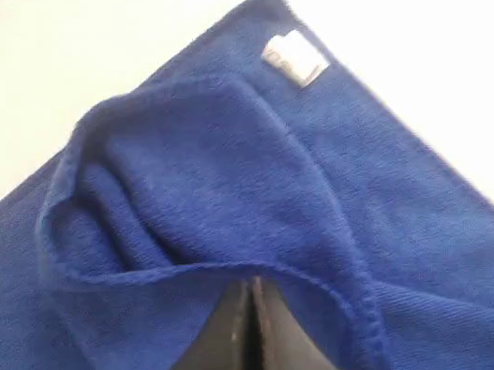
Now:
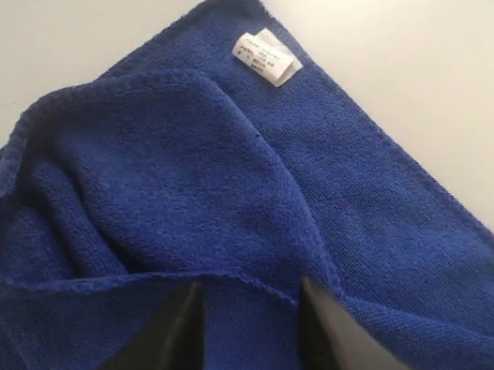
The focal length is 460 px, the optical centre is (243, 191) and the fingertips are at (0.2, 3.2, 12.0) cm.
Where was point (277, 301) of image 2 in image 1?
[309, 286]
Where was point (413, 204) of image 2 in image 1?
[433, 193]
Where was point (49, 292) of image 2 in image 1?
[108, 284]
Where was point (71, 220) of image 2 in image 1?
[121, 219]
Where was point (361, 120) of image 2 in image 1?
[383, 115]
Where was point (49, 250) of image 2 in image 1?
[102, 247]
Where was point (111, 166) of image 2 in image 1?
[155, 168]
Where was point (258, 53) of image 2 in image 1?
[286, 55]
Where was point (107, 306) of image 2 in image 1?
[157, 296]
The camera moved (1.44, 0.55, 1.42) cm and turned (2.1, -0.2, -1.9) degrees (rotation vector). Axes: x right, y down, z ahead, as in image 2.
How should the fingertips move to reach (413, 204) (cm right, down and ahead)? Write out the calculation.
Same point in image 1: (433, 193)
Lens distortion: small
Without the rotation = (433, 193) rotated by (-2.1, 0.2, 1.9) degrees = (435, 216)
Disparity in x = 435 - 413 = 22 px
Pixels from centre = 435 - 243 = 192 px
Depth = (focal length * move right - pixels from centre * move ahead) / disparity = (460 * 1.44 - 192 * 1.42) / 22 = (662.4 - 272.64) / 22 = 389.76 / 22 = 17.7 cm
Right of the camera = (x - centre x) * depth / focal length = (413 - 243) * 17.7 / 460 = 6.5 cm
Down from the camera = (y - centre y) * depth / focal length = (204 - 191) * 17.7 / 460 = 0.5 cm
Offset = (right, down, depth) - fingertips = (6.5, 0.5, 17.7) - (0.2, 3.2, 12.0) = (6.3, -2.7, 5.7) cm
Would the fingertips close on that exact spot? no
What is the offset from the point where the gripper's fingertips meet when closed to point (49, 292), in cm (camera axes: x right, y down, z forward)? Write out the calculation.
Same point in image 1: (108, 284)
Lens distortion: small
Without the rotation = (108, 284) rotated by (-2.1, 0.2, 1.9) degrees = (105, 297)
Disparity in x = 105 - 49 = 56 px
Pixels from centre = 105 - 243 = -138 px
Depth = (focal length * move right - pixels from centre * move ahead) / disparity = (460 * 1.44 - (-138) * 1.42) / 56 = (662.4 - (-195.96)) / 56 = 858.36 / 56 = 15.3 cm
Right of the camera = (x - centre x) * depth / focal length = (49 - 243) * 15.3 / 460 = -6.5 cm
Down from the camera = (y - centre y) * depth / focal length = (292 - 191) * 15.3 / 460 = 3.4 cm
Offset = (right, down, depth) - fingertips = (-6.5, 3.4, 15.3) - (0.2, 3.2, 12.0) = (-6.7, 0.2, 3.3) cm
Would the fingertips close on that exact spot? no
